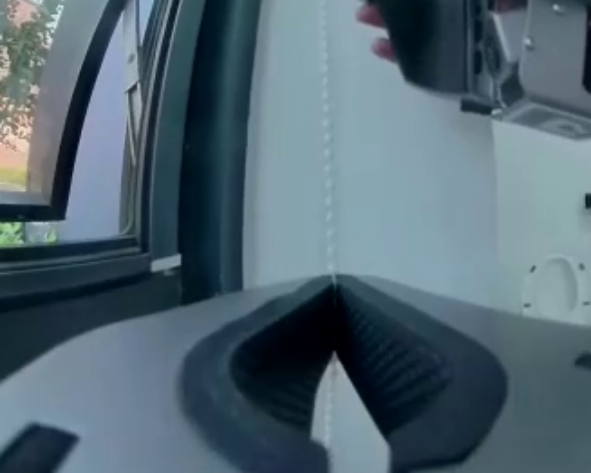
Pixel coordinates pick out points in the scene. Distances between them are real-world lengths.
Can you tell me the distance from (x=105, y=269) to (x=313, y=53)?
264mm

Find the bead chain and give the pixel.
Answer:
(329,136)

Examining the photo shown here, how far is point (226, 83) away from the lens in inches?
9.18

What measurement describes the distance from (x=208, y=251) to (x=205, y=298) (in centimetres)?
4.8

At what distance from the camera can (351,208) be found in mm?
234

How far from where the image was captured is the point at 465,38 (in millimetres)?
96

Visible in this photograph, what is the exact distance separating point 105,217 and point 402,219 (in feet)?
1.165

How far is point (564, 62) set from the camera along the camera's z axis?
0.188 ft

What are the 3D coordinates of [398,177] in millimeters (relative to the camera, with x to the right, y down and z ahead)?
(85, -45, 210)

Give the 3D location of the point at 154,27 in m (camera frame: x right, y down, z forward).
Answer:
(-0.188, -0.242, 0.255)

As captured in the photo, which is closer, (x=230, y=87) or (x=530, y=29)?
(x=530, y=29)

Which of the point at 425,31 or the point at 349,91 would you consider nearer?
the point at 425,31

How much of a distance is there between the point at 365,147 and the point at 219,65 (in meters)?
0.168

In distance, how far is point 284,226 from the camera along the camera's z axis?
267 mm

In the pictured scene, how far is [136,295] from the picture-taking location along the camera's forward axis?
0.791 ft

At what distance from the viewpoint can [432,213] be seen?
0.203 metres

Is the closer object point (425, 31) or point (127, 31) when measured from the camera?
point (425, 31)

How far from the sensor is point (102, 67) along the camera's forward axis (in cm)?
29.5
